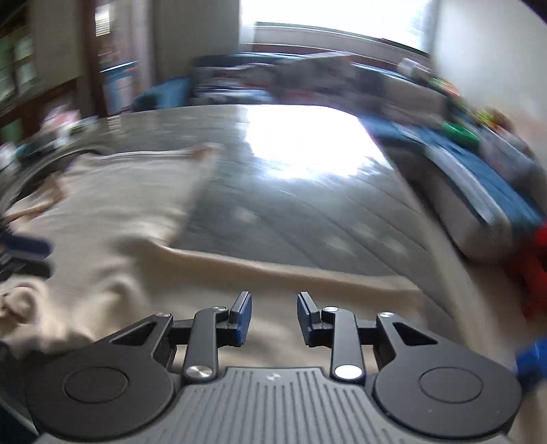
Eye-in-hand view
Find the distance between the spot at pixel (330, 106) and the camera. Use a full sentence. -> The spot at pixel (330, 106) is at a depth of 1.718 m.
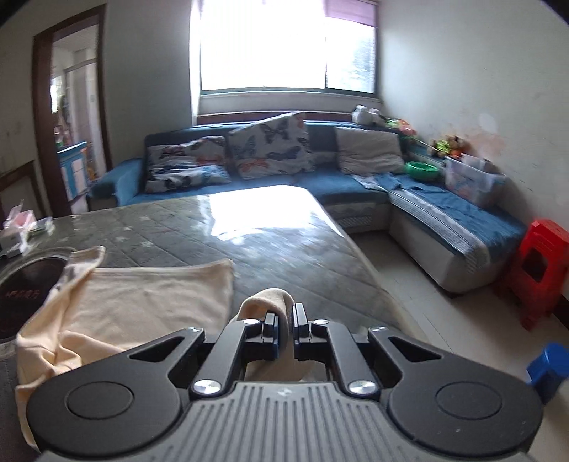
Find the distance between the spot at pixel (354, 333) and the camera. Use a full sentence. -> The spot at pixel (354, 333) is at a depth of 0.282 m.
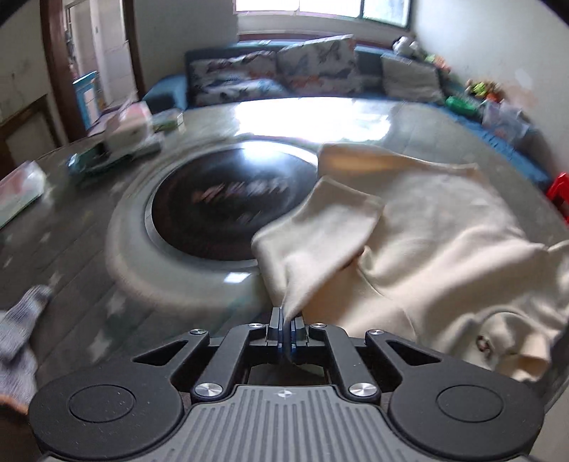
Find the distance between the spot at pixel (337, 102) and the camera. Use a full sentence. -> The spot at pixel (337, 102) is at a depth of 0.556 m.
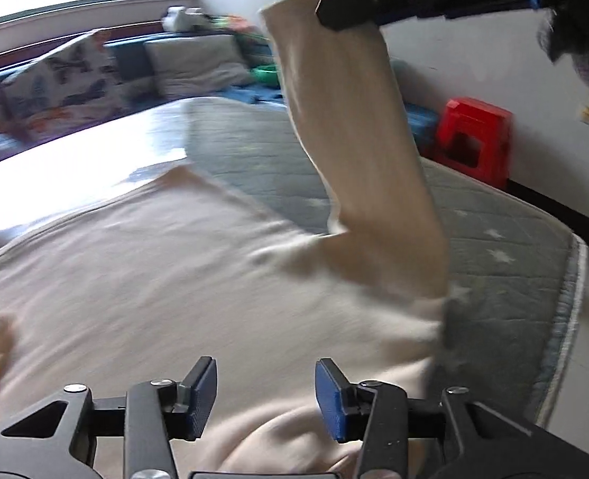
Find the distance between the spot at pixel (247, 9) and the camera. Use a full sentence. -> The spot at pixel (247, 9) is at a depth of 2.577 m.
